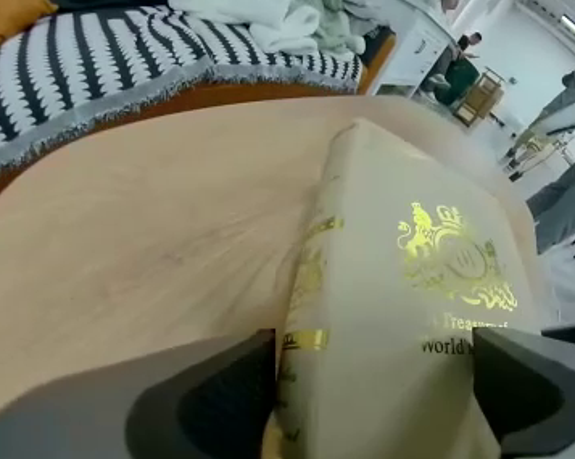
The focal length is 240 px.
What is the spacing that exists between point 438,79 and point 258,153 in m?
3.062

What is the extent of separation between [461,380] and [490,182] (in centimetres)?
57.6

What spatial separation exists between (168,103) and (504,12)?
613.3 centimetres

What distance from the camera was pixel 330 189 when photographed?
0.105m

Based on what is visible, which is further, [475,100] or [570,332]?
[475,100]

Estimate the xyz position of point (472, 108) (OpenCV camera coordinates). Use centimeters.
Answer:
(261.0, -185.1, 262.2)

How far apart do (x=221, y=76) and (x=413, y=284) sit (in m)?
0.692

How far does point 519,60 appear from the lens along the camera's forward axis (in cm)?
264.2

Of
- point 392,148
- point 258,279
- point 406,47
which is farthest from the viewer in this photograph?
point 406,47

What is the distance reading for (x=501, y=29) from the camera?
2.617 metres

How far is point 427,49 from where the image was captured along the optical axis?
1.542m

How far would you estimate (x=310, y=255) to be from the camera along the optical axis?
0.313 feet

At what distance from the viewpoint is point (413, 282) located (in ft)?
0.284

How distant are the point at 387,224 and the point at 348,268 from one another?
27 millimetres

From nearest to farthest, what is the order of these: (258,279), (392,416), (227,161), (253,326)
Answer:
(392,416) → (253,326) → (258,279) → (227,161)

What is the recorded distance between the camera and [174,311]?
167mm

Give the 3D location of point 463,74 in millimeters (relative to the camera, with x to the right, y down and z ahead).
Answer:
(2122, -2080, 2233)

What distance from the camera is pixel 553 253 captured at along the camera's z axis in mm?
1426

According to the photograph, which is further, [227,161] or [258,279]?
[227,161]

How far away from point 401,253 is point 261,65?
2.442 feet

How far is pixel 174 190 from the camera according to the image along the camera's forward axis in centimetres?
21.8

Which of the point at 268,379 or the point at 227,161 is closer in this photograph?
the point at 268,379

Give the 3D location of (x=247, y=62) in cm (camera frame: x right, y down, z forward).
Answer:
(-13.9, -45.1, 61.9)
